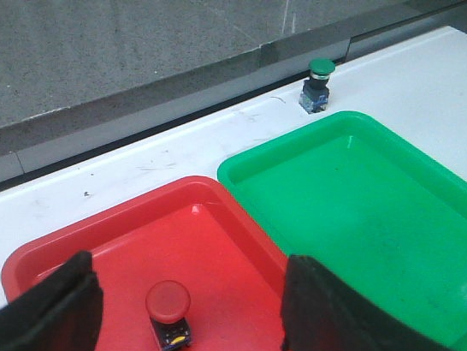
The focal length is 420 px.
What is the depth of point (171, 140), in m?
0.62
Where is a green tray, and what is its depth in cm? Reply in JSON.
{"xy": [342, 193], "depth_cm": 54.6}
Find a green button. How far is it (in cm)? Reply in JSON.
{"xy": [321, 66], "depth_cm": 62.6}
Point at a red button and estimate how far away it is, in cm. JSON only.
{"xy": [167, 300], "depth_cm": 35.4}
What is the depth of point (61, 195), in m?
0.54
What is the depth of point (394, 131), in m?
0.64
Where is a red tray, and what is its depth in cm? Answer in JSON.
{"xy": [184, 231], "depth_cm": 50.0}
